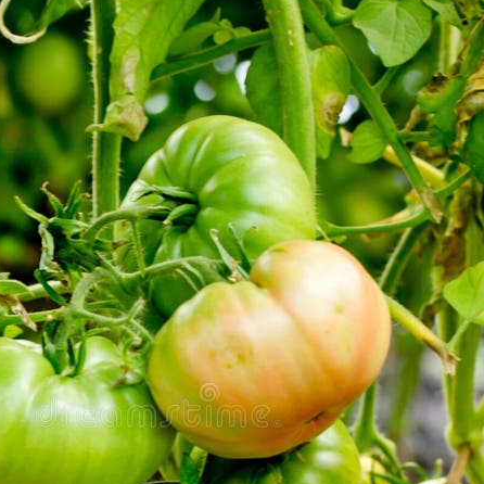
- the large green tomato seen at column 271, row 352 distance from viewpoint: 56 cm
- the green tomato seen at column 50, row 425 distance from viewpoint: 57 cm
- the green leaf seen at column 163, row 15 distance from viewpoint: 67 cm
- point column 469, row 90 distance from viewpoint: 68 cm
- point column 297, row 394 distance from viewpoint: 56 cm
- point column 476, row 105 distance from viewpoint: 68 cm
